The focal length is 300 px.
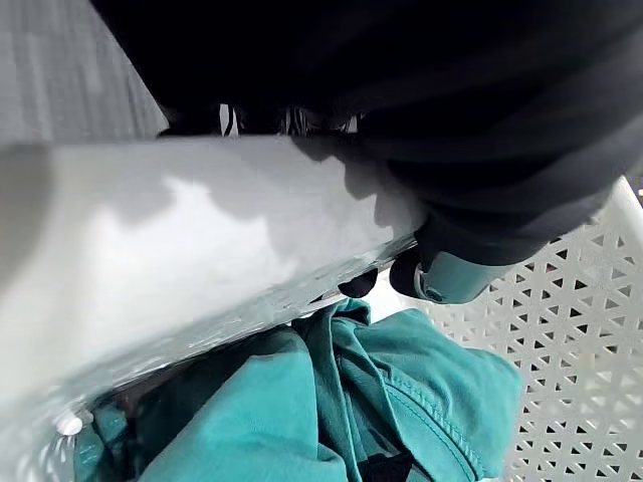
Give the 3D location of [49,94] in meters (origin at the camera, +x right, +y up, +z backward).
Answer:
(-0.562, 0.314, -0.604)

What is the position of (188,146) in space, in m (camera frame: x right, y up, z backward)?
(-0.023, 0.017, -0.050)

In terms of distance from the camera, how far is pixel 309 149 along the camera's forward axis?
59 mm

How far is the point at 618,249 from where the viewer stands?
0.599 ft

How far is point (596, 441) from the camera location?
20.1cm

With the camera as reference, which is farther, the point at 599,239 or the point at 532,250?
the point at 599,239

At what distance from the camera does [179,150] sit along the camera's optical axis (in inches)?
1.97

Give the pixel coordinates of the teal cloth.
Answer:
(401, 403)

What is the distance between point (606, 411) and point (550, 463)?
0.205ft

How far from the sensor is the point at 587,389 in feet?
0.665

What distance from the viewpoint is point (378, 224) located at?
6.1 cm

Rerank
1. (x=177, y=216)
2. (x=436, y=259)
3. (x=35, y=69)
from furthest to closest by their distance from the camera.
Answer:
(x=35, y=69) → (x=436, y=259) → (x=177, y=216)

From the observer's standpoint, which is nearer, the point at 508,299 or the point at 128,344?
the point at 128,344

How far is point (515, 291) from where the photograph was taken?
9.08 inches

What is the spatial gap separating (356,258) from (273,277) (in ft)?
0.058

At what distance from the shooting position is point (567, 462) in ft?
0.705
